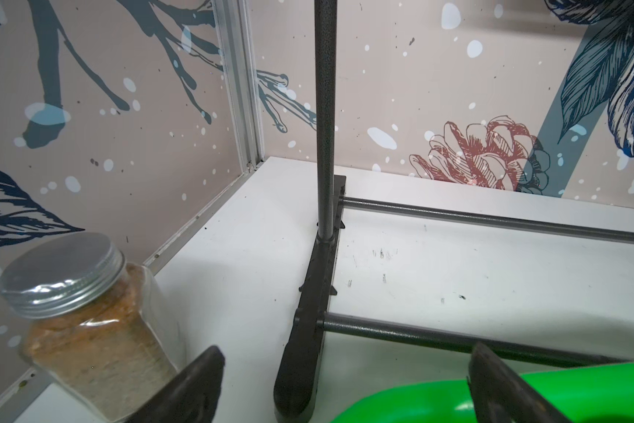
The horizontal and vertical correction to target the green basket near [413, 404] is 2.8 cm right and 2.2 cm down.
The Euclidean distance from the gripper fingertips to the spice jar near [84, 324] is 13.3 cm.
